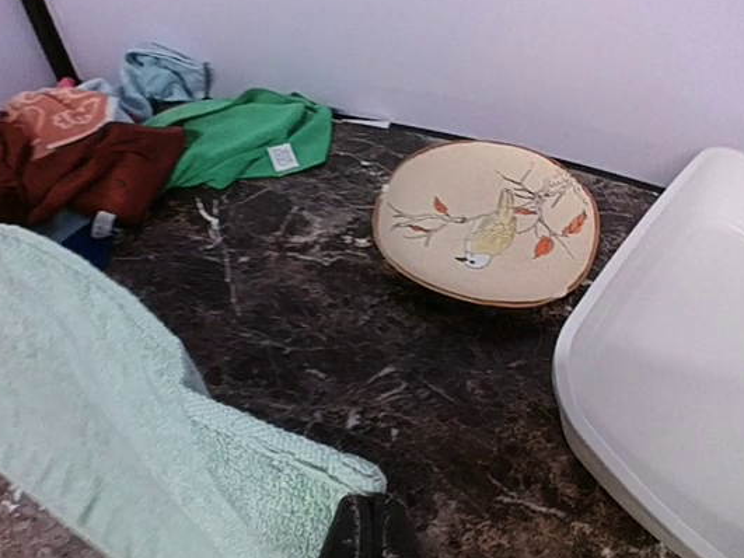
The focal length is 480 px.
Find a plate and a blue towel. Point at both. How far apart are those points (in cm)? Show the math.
Plate: at (485, 222), depth ≈ 41.3 cm
Blue towel: at (159, 73), depth ≈ 60.6 cm
Offset in the image plane ≈ 47.0 cm
Depth offset = 60.6 - 41.3 = 19.3 cm
Total distance = sqrt(offset in the image plane^2 + depth offset^2) = sqrt(47.0^2 + 19.3^2) = 50.8 cm
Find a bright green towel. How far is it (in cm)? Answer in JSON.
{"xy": [236, 136], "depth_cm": 50.0}
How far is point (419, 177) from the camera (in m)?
0.445
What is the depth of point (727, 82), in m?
0.345
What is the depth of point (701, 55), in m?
0.341
